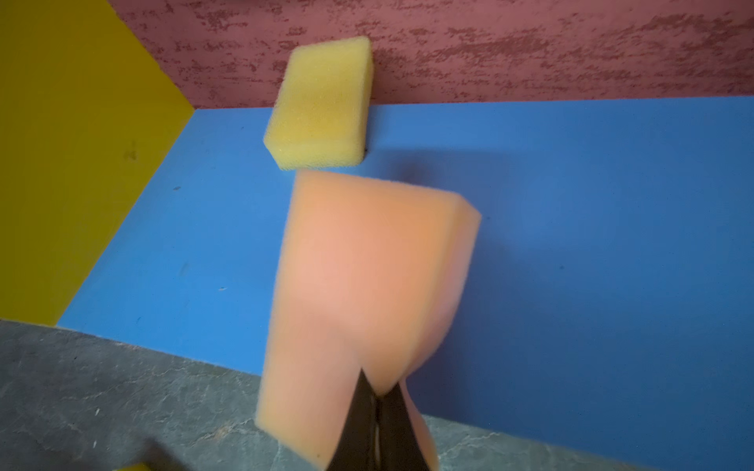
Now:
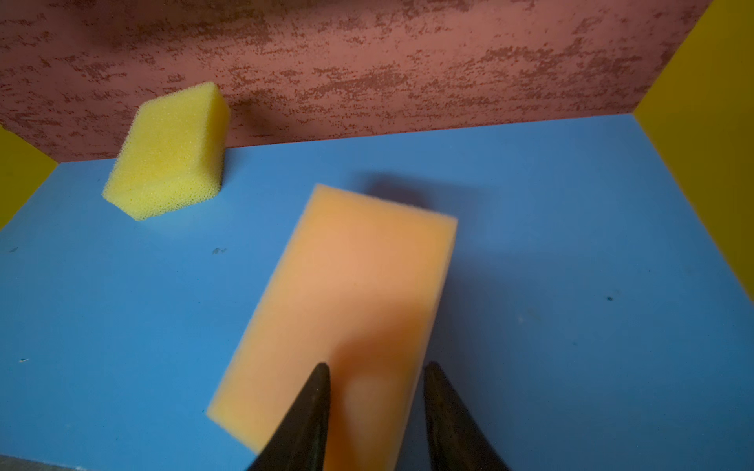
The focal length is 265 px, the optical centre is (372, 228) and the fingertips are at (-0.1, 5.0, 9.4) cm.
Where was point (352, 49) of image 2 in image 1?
[499, 8]
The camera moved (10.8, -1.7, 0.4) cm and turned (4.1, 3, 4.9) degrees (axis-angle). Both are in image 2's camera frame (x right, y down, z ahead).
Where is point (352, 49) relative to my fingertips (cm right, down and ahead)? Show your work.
Match in image 1: (499, 8)
Lens distortion: small
Corrected for the turn = (499, 8) rotated by (-4.1, -3, -4.9) degrees = (459, 34)
Shift in x = 459 − 352 = 107 px
Pixels from centre = 459 − 372 = 87 px
Depth = (focal length × move right − pixels from centre × move ahead) ÷ shift = (265 × 10.8 − 87 × 0.4) ÷ 107 = (2862 − 34.8) ÷ 107 = 2827.2 ÷ 107 = 26.4 cm
Right of the camera ≈ -2.0 cm
Down from the camera ≈ -16.8 cm
Offset = (right, down, depth) − fingertips = (-2.0, -16.8, 26.4) − (-0.1, 5.0, 9.4) = (-1.9, -21.8, 17.0) cm
If I closed now, would that point be between the fingertips? no
